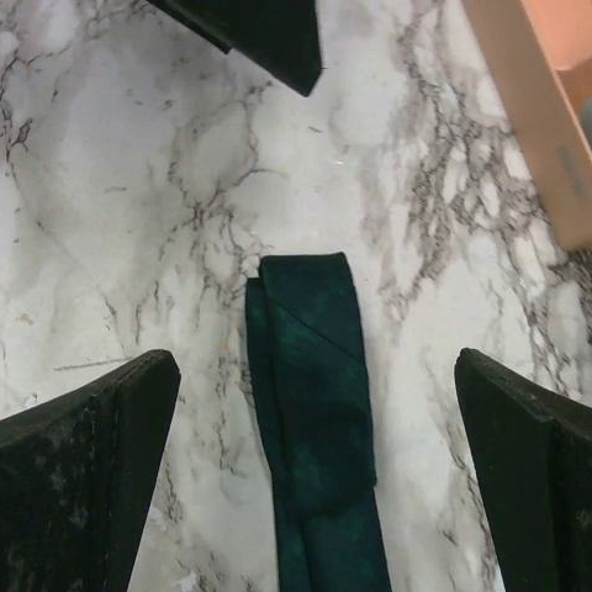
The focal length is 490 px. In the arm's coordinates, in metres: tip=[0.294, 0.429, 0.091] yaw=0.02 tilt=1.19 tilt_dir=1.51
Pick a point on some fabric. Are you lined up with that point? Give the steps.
Fabric: at (310, 382)
Spot straight below the gripper: (300, 378)
Offset right in the picture: about 0.004 m
Offset up in the picture: about -0.001 m
Picture right, in the arm's axes = (cos(yaw), sin(yaw)) = (cos(0.02), sin(0.02)) = (1.000, 0.020)
Picture up, in the arm's axes = (-sin(yaw), cos(yaw)) = (-0.020, 1.000)
Move = offset right * picture right + offset up * picture up = 0.004 * (1.000, 0.020) + (-0.001) * (-0.020, 1.000) = (0.004, -0.001) m
Target = tip + move = (0.294, 0.429) + (0.004, -0.001) = (0.298, 0.428) m
Distance to move = sqrt(0.004^2 + (-0.001)^2) = 0.004 m
Lined up (within 0.02 m)? 0.004 < 0.02, so yes
